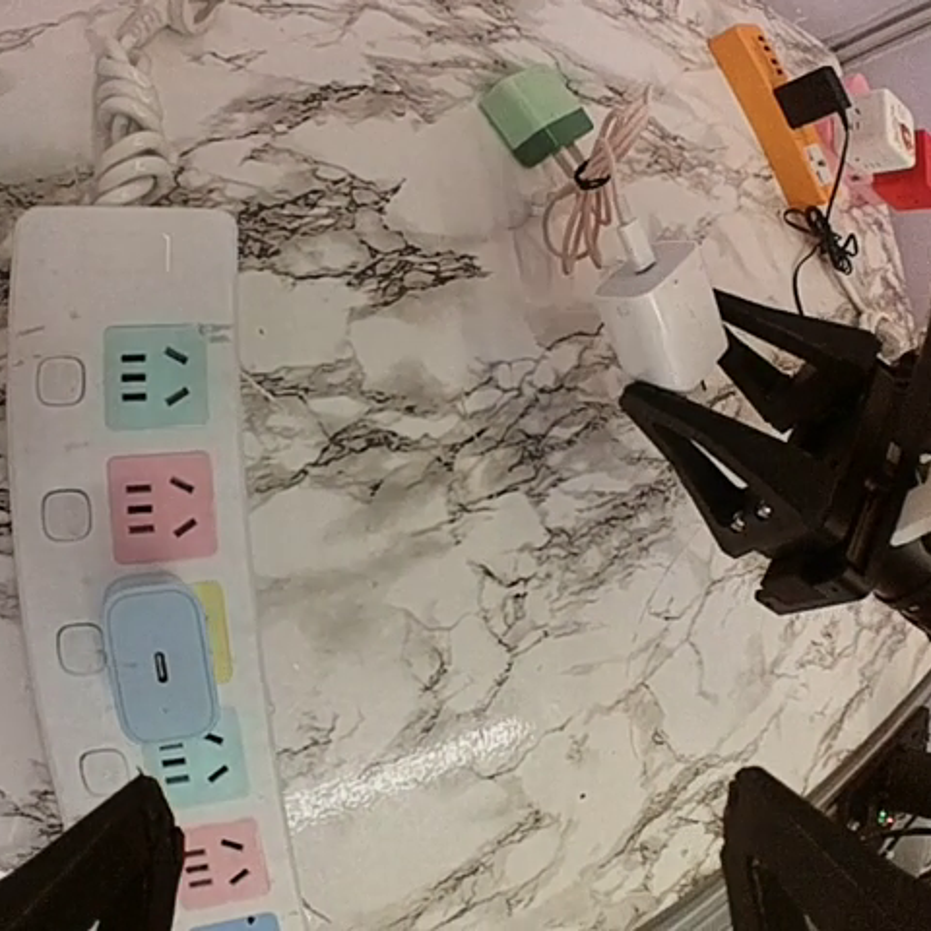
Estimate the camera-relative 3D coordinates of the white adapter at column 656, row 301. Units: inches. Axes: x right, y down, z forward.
(2.7, -2.2, 7.7)
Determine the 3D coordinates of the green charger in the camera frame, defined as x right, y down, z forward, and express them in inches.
(1.8, -6.9, 11.1)
